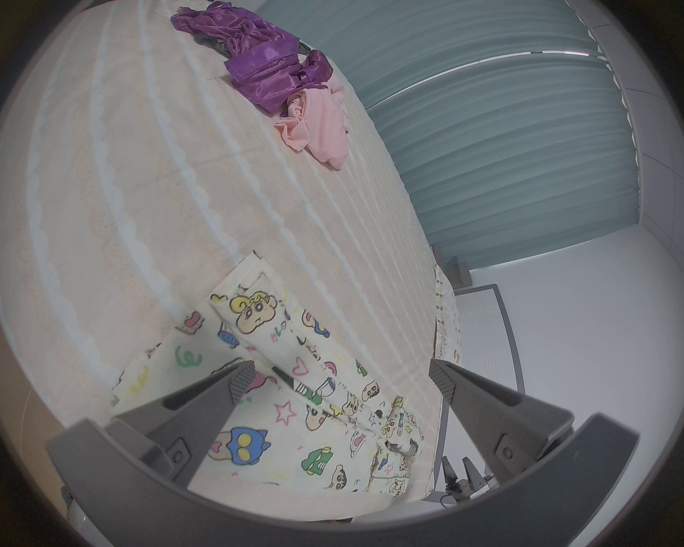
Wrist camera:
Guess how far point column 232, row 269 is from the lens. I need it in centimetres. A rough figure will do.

Roughly 17 centimetres

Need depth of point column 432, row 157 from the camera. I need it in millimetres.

Roughly 1165 millimetres

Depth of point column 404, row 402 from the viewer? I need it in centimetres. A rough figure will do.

Roughly 41 centimetres

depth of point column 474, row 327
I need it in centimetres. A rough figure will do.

Roughly 109 centimetres

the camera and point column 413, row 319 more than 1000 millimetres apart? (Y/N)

N

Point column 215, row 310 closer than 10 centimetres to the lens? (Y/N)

N

